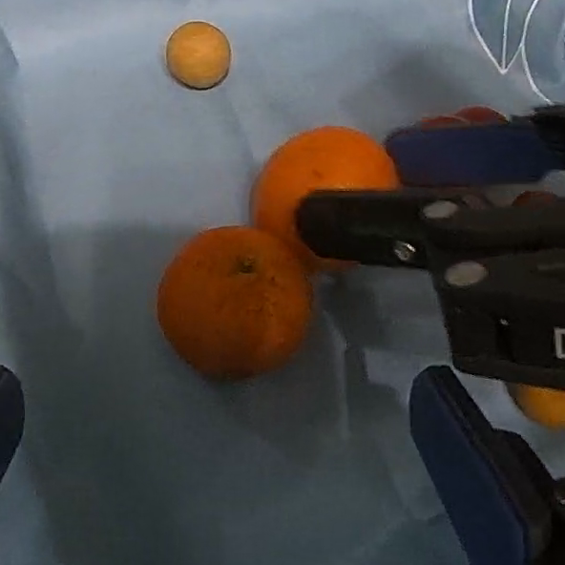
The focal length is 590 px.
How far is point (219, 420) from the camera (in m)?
0.155
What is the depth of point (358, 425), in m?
0.158
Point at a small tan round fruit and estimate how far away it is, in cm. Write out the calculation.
Pixel: (199, 53)
Edges: (166, 55), (230, 55)
Size in pixels = 230 − 166 = 64 px
Real size ≈ 2.5 cm
Depth = focal length × real size ÷ size in pixels = 590 × 2.5 ÷ 64 = 23.0 cm
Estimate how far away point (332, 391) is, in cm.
16.3
